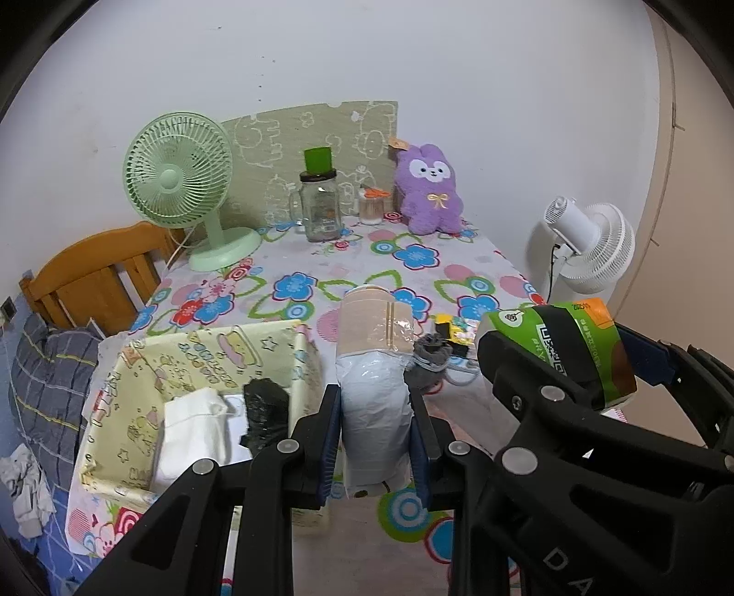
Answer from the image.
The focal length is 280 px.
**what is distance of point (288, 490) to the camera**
0.063 meters

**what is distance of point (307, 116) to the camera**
0.488 meters

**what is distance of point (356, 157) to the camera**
0.572 meters

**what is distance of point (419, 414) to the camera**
0.093 meters

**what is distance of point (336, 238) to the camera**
0.554 meters

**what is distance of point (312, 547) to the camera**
0.169 meters

